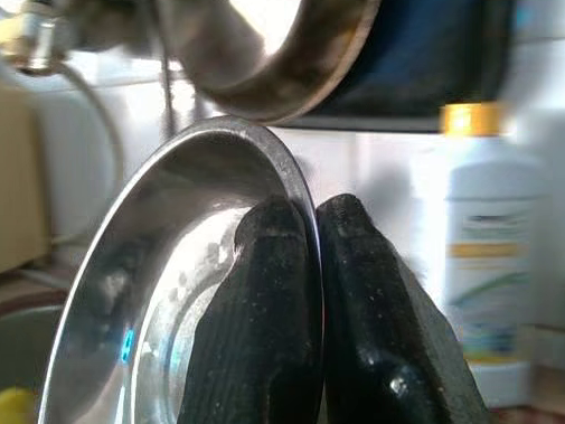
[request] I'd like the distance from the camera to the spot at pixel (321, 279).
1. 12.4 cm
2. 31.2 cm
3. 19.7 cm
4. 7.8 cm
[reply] 4
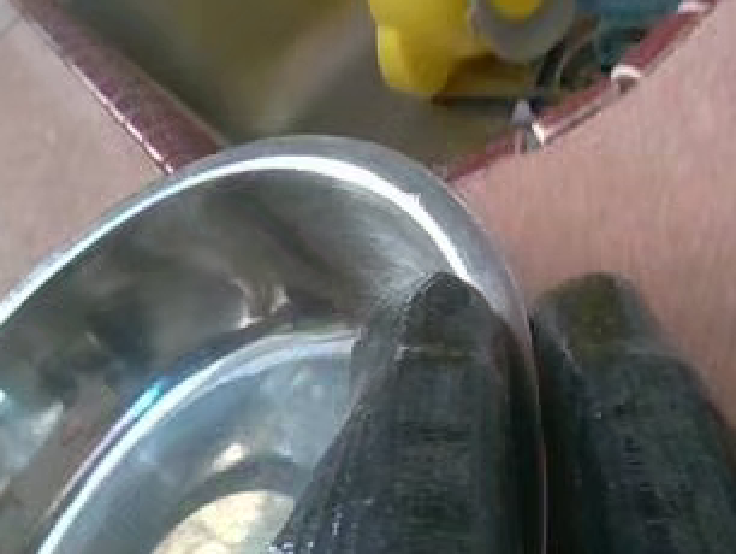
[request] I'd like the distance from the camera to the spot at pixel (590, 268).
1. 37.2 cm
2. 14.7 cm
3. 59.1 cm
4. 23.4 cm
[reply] 2
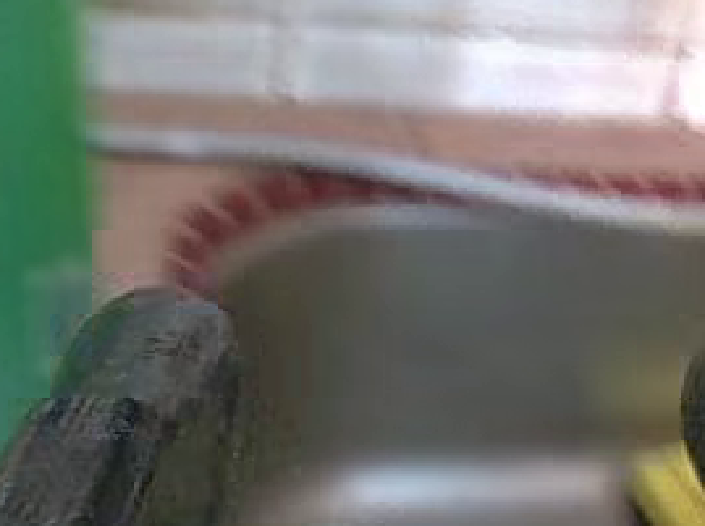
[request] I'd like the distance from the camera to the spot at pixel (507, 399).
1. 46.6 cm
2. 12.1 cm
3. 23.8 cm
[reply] 1
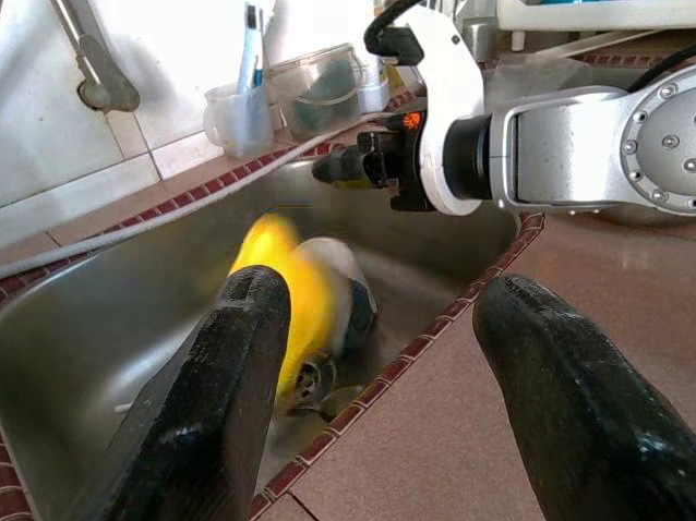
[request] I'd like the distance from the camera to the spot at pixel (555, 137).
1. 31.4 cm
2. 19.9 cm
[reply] 2
